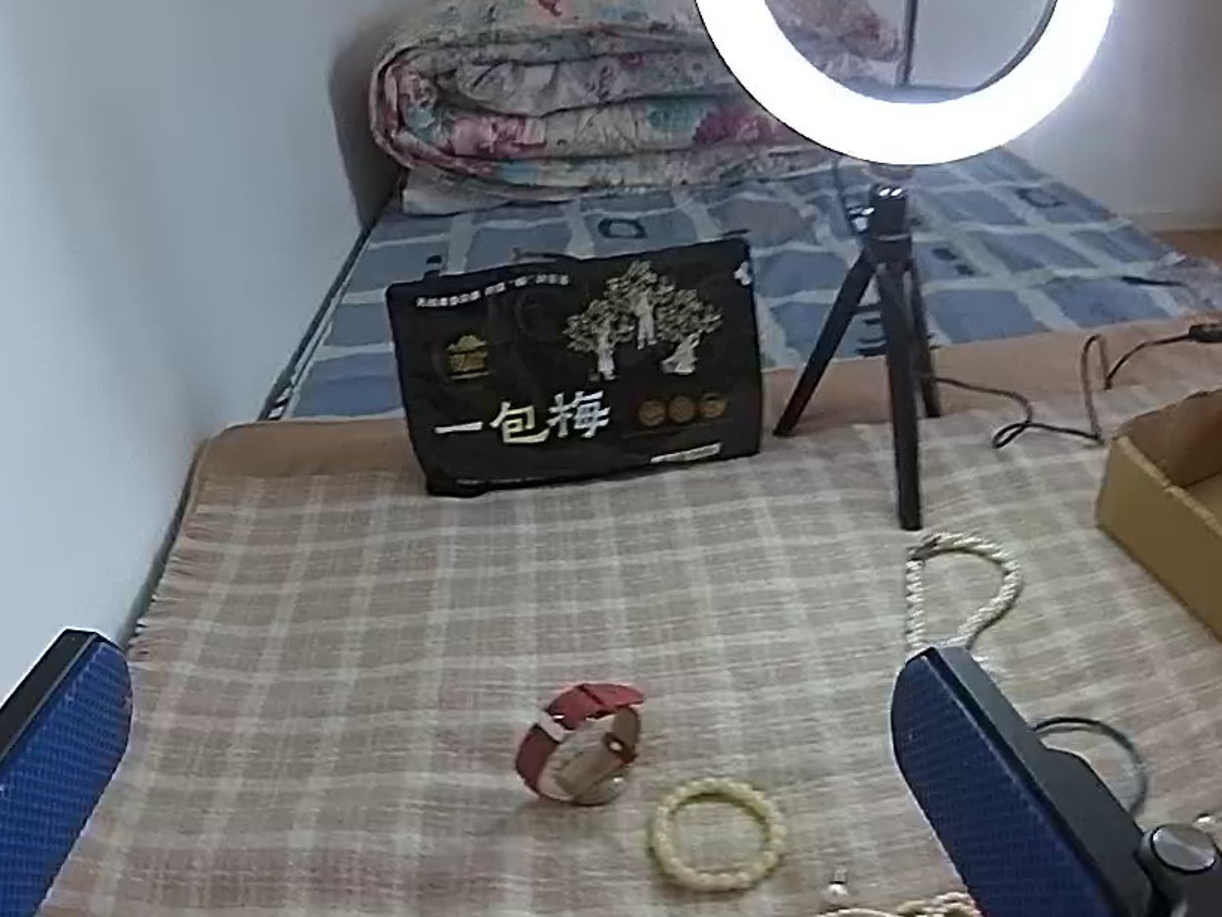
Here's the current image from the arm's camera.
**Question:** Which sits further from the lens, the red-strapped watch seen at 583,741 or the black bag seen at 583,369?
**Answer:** The black bag.

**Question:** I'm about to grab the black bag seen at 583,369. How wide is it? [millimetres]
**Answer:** About 146 mm.

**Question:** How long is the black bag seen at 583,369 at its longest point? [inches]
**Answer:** About 9.3 in.

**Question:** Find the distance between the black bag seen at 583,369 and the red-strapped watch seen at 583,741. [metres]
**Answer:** About 0.272 m.

